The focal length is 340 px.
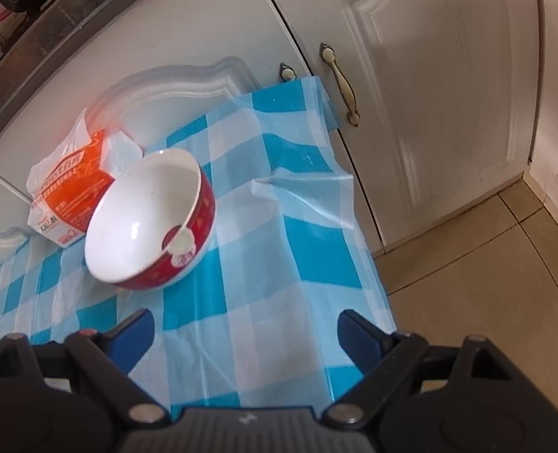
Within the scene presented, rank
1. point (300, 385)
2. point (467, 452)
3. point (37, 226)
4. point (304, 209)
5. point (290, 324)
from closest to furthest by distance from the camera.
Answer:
point (467, 452), point (300, 385), point (290, 324), point (304, 209), point (37, 226)

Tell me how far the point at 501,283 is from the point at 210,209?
704 millimetres

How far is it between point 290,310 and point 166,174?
0.475 ft

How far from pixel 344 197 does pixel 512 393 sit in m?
0.218

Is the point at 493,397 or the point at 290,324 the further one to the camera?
the point at 290,324

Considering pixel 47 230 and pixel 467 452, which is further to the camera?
pixel 47 230

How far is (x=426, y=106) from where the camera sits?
0.444m

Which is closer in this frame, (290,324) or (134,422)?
(134,422)

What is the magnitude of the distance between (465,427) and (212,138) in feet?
1.067

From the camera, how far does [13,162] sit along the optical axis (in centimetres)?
33.2

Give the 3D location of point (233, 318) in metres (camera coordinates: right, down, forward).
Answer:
(-0.029, 0.061, 0.215)

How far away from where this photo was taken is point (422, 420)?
2.02 inches

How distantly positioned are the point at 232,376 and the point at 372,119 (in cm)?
38.0

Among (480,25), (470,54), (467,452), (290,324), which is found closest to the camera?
(467,452)

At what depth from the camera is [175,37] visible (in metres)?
0.294

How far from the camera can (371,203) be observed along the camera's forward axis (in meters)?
0.588

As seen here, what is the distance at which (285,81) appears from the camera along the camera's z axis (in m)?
0.365

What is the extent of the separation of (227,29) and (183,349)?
30.2 cm

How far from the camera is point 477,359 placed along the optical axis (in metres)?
0.077

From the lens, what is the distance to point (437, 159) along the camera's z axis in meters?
0.541

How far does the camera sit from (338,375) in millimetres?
172

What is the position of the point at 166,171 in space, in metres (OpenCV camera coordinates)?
(-0.088, -0.044, 0.255)

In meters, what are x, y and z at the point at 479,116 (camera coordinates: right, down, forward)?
(0.347, -0.187, 0.484)
